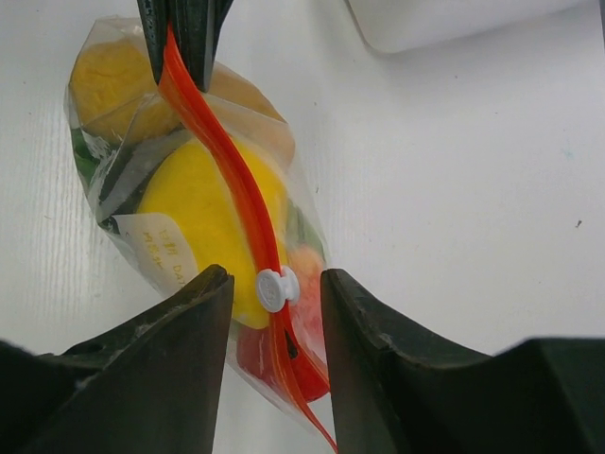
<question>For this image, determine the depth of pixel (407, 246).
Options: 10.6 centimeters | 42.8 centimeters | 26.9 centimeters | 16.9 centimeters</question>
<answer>42.8 centimeters</answer>
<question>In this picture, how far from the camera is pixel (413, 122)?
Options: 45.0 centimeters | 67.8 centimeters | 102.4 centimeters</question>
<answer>45.0 centimeters</answer>
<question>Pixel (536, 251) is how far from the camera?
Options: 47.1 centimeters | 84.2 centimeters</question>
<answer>47.1 centimeters</answer>
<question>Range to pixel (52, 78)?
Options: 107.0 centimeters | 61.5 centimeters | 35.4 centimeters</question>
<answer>35.4 centimeters</answer>
